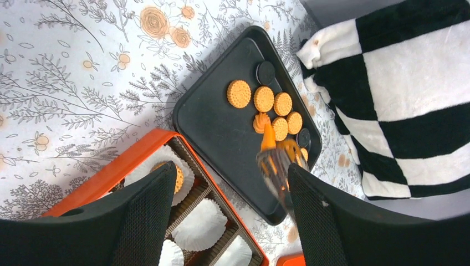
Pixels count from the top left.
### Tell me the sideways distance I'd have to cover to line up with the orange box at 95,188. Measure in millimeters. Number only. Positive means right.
-153

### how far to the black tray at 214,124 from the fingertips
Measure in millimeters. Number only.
253

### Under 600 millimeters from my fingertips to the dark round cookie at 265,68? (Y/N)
Y

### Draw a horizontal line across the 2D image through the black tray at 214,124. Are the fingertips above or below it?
below

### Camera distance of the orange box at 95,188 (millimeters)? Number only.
261

